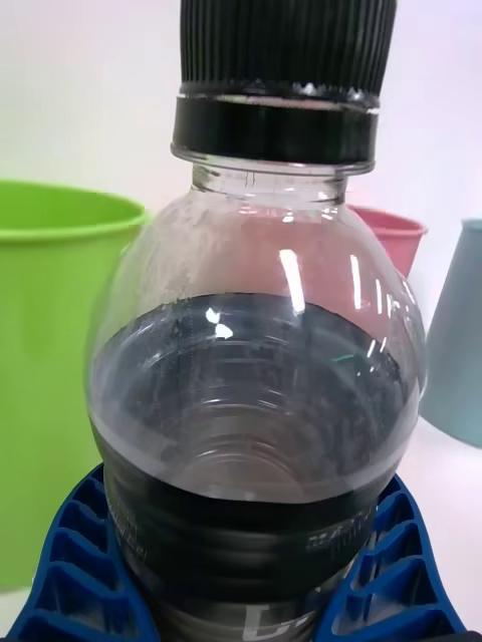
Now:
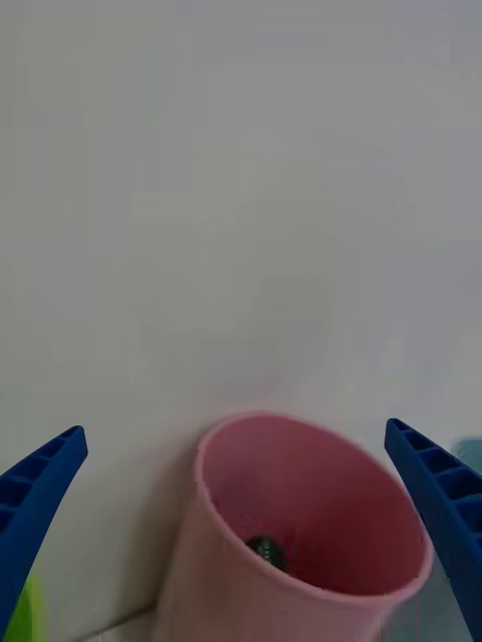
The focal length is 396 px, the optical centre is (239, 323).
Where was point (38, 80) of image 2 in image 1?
out of view
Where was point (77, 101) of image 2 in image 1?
out of view
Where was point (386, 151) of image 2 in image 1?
out of view
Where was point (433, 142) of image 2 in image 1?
out of view
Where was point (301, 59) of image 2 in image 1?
out of view
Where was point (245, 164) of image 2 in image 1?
out of view
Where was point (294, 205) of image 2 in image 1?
out of view
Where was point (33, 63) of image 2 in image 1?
out of view
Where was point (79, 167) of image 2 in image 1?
out of view
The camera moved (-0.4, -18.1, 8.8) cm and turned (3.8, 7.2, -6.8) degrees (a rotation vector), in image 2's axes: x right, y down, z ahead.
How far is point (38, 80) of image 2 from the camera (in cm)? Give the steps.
Same point in image 1: out of view, so can't triangulate
Estimated depth ≈ 16.7 cm
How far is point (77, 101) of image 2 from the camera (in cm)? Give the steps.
Same point in image 1: out of view, so can't triangulate
Estimated depth ≈ 17.7 cm
